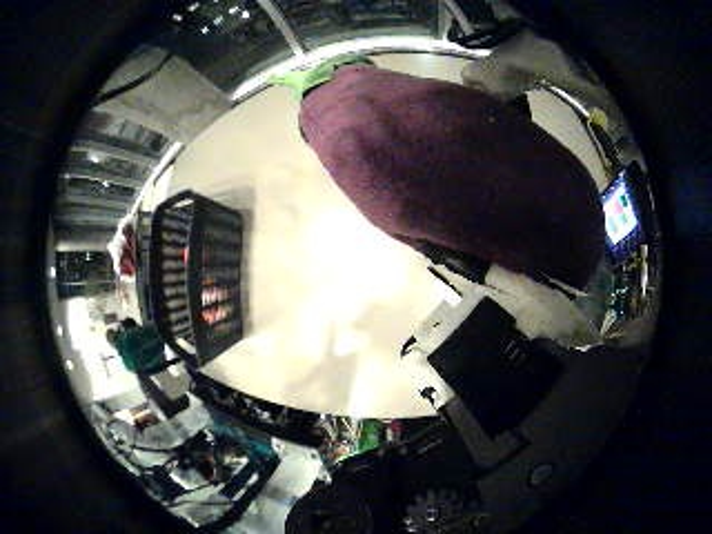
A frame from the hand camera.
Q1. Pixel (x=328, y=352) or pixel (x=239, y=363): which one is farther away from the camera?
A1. pixel (x=239, y=363)

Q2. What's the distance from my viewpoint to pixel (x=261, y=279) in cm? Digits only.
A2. 32.7

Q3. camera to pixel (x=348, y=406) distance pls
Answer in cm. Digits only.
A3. 29.2

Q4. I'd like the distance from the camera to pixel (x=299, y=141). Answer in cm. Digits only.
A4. 30.9

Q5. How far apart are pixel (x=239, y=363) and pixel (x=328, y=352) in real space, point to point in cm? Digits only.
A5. 28.1

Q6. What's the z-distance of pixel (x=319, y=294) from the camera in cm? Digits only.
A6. 30.1

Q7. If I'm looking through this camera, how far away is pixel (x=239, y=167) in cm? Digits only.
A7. 34.5

